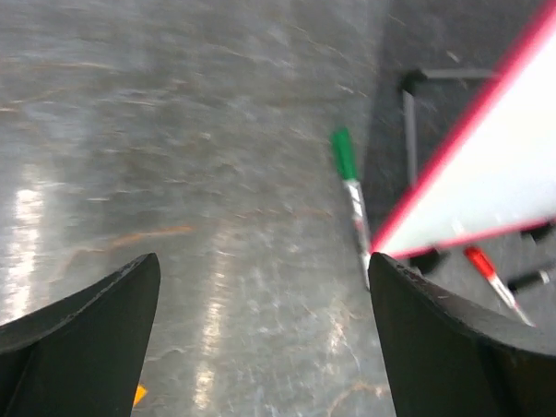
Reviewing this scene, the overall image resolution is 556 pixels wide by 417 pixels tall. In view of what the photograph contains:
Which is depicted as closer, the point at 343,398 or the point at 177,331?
the point at 177,331

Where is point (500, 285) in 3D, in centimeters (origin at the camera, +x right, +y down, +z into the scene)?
(22.0, 7.6, 39.7)

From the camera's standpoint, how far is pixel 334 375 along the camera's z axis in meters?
0.335

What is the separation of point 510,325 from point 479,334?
0.040ft

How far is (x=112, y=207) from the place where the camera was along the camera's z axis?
0.824 feet

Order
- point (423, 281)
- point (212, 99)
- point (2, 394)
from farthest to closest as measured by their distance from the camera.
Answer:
point (212, 99) > point (423, 281) > point (2, 394)

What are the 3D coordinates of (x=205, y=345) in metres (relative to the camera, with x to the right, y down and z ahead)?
(-0.053, 0.099, 0.285)

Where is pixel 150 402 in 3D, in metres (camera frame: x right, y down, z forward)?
(-0.088, 0.134, 0.271)

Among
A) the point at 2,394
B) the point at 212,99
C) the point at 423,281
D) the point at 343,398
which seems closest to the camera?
the point at 2,394

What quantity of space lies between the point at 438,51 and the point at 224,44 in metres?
0.195

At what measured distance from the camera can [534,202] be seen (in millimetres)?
339

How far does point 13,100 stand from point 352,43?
0.238 meters

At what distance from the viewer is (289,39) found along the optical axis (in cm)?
29.2

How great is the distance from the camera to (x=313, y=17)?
0.980ft

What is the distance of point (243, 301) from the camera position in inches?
11.60

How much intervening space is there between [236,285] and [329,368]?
114mm

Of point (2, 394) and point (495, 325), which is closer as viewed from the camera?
point (2, 394)

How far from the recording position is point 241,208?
28.8 cm

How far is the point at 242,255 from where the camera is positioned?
0.291 meters

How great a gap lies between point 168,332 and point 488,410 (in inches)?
9.39

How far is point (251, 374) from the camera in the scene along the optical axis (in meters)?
0.302

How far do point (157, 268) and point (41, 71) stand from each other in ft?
0.527

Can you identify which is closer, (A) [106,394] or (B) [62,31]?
(A) [106,394]
